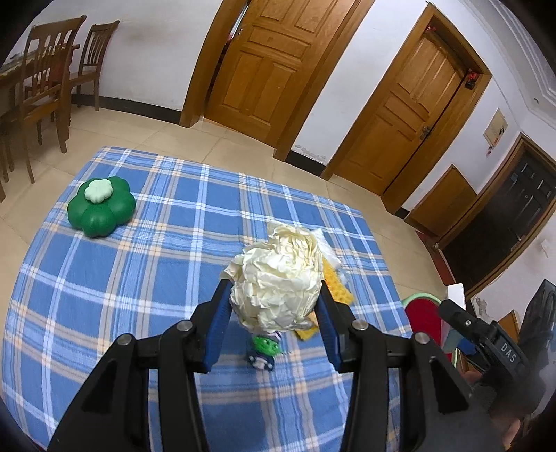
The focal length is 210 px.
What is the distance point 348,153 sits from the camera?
6.270 feet

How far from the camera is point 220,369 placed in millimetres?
160

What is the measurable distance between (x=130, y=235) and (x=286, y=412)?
0.25 metres

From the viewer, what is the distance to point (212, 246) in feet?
0.82

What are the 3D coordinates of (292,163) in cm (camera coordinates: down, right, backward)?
(-57.3, 14.8, -179.5)

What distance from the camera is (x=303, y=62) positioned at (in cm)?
133.8

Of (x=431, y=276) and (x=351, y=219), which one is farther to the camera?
(x=431, y=276)

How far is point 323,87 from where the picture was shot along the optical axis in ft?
4.31

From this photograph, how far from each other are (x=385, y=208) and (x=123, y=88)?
2.93m

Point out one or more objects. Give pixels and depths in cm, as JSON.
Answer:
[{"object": "yellow wrapper", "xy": [335, 287], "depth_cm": 22.1}, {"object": "green flower-shaped container", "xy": [101, 207], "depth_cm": 18.2}, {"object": "blue plaid tablecloth", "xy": [139, 261], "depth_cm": 19.5}]

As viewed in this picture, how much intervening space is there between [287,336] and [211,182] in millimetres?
256

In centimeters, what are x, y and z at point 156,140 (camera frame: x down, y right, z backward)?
(-65.6, -87.2, -130.0)

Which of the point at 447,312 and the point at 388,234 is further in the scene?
the point at 388,234

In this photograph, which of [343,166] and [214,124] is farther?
[343,166]

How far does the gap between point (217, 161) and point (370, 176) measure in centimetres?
159.0

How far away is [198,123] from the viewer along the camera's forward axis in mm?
1702

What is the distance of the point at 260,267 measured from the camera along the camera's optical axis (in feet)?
0.34

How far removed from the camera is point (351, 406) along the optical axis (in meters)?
0.04
